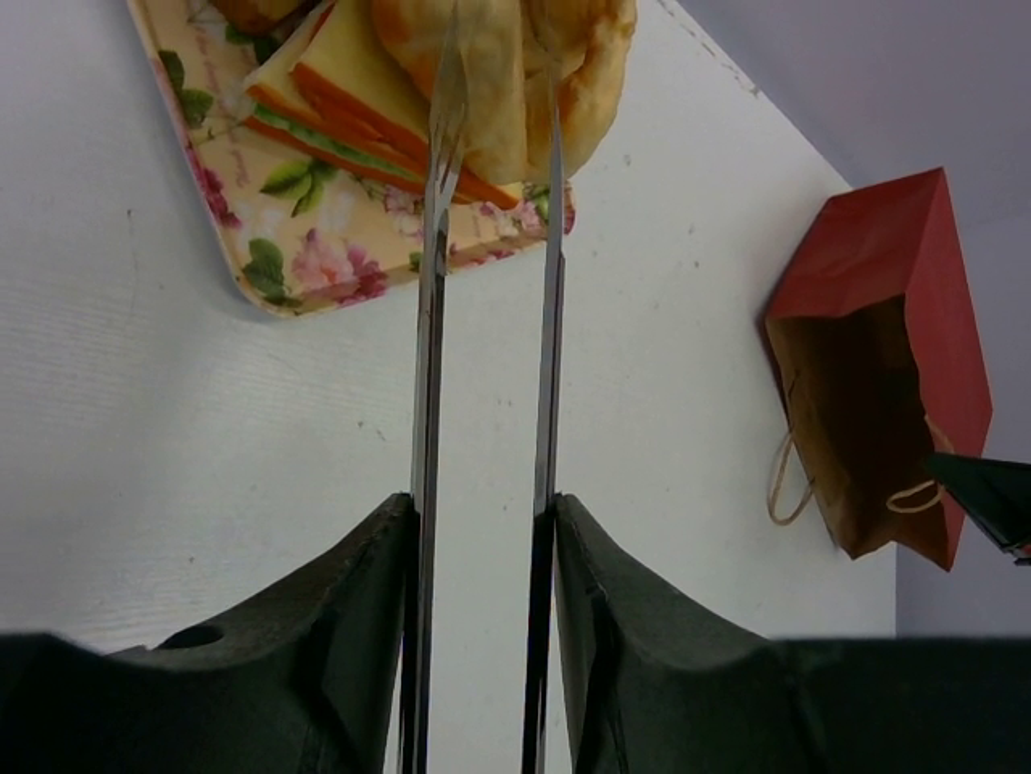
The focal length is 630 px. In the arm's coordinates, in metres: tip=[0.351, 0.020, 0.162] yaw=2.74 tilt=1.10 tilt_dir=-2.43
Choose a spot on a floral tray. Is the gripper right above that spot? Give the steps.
Floral tray: at (316, 237)
Going straight down, the gripper lands at: (260, 473)
Error right in the picture ≈ 0.019 m
Error up in the picture ≈ 0.104 m
Picture right, in the arm's axes = (cos(yaw), sin(yaw)) = (cos(2.74), sin(2.74)) = (-0.920, 0.391)
Picture up, in the arm's axes = (-sin(yaw), cos(yaw)) = (-0.391, -0.920)
Move = error right × picture right + error up × picture up = 0.019 × (-0.920, 0.391) + 0.104 × (-0.391, -0.920) = (-0.058, -0.088) m
New position = tip + move = (0.351, 0.020) + (-0.058, -0.088) = (0.293, -0.068) m
Distance to move = √((-0.058)² + (-0.088)²) = 0.105 m
Lined up (within 0.02 m)? 0.105 ≥ 0.02, so no
